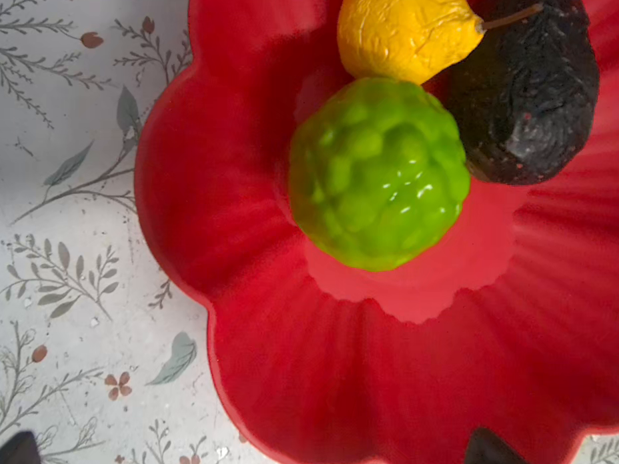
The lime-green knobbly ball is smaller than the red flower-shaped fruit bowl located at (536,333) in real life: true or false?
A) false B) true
B) true

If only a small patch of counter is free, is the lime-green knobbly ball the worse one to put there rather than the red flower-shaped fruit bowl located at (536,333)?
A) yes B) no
B) no

